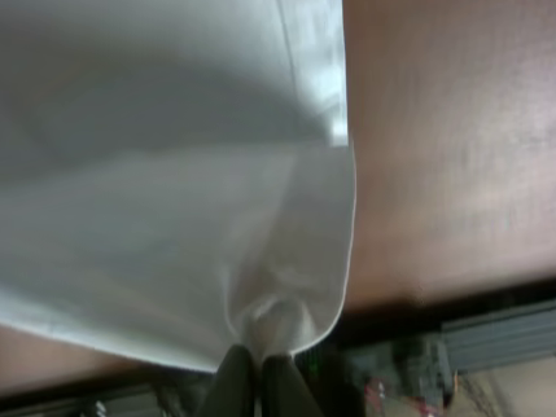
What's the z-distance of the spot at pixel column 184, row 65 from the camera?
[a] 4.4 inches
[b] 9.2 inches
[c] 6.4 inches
b
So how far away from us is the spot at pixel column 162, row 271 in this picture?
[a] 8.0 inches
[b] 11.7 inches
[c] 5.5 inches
b
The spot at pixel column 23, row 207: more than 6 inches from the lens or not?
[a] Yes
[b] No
a
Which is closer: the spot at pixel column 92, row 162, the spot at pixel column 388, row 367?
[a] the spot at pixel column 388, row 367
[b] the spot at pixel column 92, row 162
b
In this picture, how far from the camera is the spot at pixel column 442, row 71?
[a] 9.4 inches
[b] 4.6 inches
a
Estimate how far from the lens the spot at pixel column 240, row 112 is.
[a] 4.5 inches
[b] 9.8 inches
b
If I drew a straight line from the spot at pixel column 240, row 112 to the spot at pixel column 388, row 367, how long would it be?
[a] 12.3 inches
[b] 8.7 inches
b
